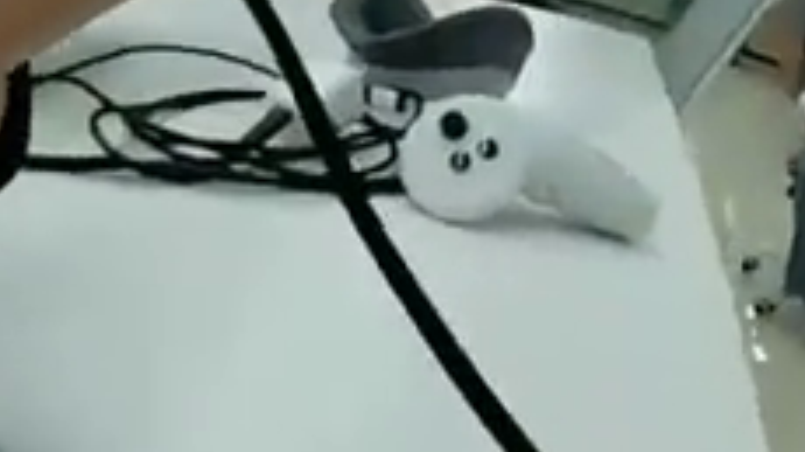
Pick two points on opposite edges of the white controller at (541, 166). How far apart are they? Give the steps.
Real size: about 12.1 cm
Edges: (400, 152), (633, 176)
Size in pixels = sqrt((633 - 400)^2 + (176 - 152)^2) = 234 px
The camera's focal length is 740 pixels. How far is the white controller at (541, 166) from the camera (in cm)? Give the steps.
Depth = focal length * real size / size in pixels = 740 * 12.1 / 234 = 38.3 cm
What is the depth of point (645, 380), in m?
0.268
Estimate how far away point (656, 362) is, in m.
0.281
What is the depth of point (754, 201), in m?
3.216
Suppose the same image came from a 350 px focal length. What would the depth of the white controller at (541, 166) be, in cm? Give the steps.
Depth = focal length * real size / size in pixels = 350 * 12.1 / 234 = 18.1 cm
